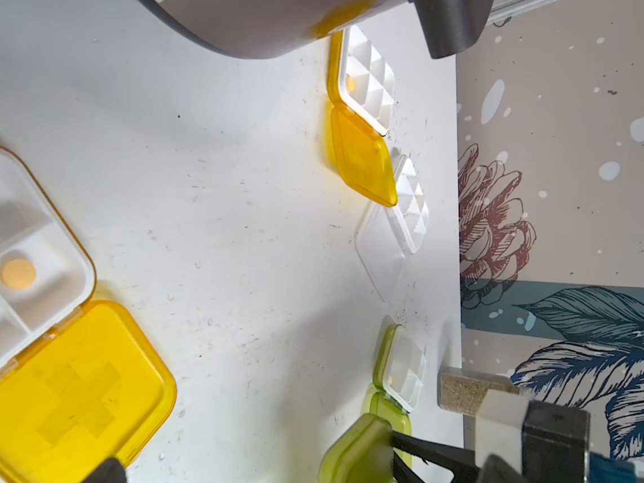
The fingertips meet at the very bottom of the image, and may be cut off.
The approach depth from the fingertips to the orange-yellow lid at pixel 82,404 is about 6.3 centimetres.
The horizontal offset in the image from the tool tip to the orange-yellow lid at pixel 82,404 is 9.9 centimetres to the left.
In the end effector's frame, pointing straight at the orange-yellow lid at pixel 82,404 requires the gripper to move down.
